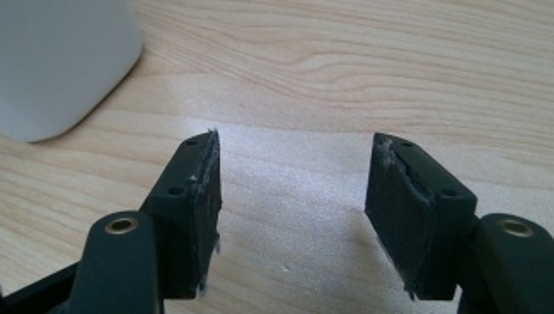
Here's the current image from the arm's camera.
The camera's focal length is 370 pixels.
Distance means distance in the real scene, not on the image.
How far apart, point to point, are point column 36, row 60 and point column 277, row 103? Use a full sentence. Measured point to point, point column 36, row 60 and point column 277, row 103 are 8.3 cm apart.
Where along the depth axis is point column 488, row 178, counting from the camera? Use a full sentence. The camera sees point column 488, row 178 at a depth of 12.4 cm.
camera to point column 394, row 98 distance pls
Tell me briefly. Point column 394, row 98 is at a depth of 14.2 cm.
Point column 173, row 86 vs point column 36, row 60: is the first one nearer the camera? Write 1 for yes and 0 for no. 0
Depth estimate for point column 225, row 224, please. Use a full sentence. The camera sees point column 225, row 224 at a depth of 12.1 cm.
